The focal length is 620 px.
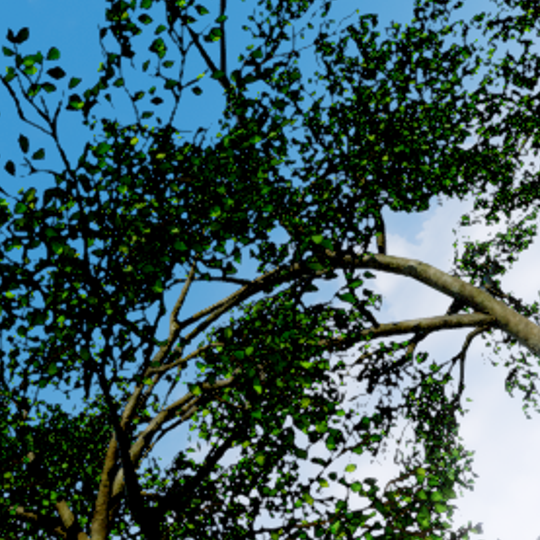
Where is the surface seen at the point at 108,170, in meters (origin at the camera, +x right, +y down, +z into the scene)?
(-1.59, -0.95, 5.78)

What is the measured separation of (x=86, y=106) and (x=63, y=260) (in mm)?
1720

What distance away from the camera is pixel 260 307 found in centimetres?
2732

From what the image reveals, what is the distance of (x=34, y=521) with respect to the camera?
38.0 ft

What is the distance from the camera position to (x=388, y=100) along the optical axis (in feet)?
65.9

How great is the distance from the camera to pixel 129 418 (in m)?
11.6

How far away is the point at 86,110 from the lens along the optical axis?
5.84m

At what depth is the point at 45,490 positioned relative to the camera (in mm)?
11562

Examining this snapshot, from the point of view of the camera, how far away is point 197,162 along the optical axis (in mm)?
5939

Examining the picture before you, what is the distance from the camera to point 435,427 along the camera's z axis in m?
28.2

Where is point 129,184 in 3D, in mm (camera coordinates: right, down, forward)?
(-1355, -802, 5665)

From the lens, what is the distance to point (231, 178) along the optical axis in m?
6.36

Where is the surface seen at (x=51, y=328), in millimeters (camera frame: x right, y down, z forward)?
(-2096, 549, 5597)
